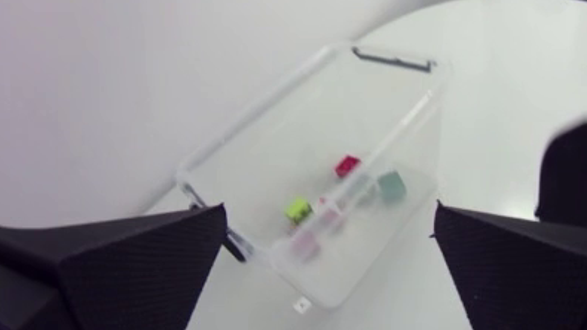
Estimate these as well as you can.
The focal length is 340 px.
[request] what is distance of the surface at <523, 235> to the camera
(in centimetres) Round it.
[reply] 6 centimetres
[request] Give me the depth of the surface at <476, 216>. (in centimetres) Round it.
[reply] 8 centimetres
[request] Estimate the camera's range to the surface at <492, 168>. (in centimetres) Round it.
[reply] 41 centimetres
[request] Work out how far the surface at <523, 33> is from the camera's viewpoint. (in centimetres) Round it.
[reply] 60 centimetres
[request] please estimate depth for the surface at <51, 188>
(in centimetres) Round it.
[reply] 48 centimetres
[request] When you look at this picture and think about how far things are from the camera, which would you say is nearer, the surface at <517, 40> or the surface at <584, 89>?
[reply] The surface at <584, 89>
